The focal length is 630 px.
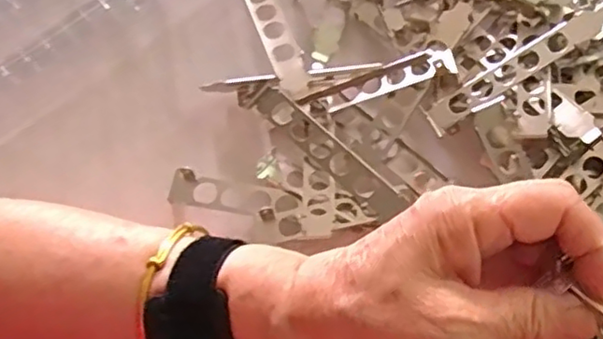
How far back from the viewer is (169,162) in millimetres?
388

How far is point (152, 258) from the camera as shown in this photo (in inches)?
11.52

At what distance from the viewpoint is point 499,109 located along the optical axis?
0.339 metres

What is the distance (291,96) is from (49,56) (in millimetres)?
167

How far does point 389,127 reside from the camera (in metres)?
0.364

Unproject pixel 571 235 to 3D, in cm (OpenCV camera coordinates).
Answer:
(10.8, 2.7, 23.9)

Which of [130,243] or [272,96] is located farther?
[272,96]

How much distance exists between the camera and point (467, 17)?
1.216 ft

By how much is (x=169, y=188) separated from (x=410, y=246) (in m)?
0.177

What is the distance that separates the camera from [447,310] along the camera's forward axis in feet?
0.768

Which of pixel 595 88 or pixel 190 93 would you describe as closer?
pixel 595 88

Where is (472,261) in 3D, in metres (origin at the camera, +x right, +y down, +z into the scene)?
(0.068, 0.037, 0.245)

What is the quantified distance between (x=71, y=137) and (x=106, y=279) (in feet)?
0.466

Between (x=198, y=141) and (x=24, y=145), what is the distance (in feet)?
0.341

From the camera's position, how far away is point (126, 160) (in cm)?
39.5

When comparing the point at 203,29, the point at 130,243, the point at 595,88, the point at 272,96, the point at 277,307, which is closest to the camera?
the point at 277,307

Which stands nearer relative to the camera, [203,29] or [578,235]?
[578,235]

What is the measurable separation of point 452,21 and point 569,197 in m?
0.171

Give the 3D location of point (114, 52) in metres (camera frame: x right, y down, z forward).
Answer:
(-0.116, -0.075, 0.429)

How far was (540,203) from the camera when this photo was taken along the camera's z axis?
238mm

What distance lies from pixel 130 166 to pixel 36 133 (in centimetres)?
6.5

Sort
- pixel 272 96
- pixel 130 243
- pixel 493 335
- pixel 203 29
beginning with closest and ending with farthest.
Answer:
pixel 493 335
pixel 130 243
pixel 272 96
pixel 203 29

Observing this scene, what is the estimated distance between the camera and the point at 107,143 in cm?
40.2
